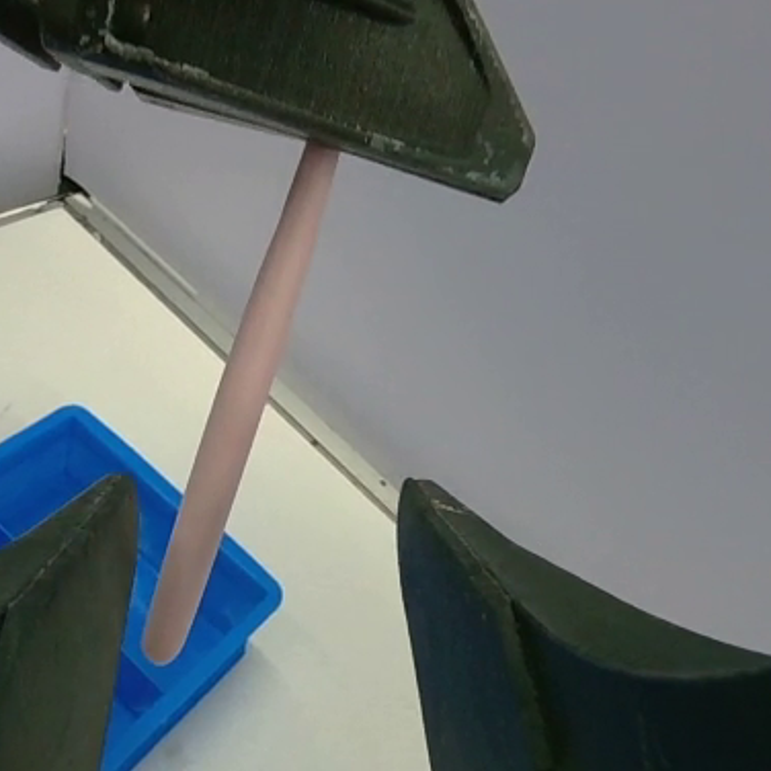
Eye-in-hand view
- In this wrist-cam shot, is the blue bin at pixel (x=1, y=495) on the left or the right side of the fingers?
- left
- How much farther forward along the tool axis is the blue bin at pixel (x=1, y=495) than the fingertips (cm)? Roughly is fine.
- 21 cm
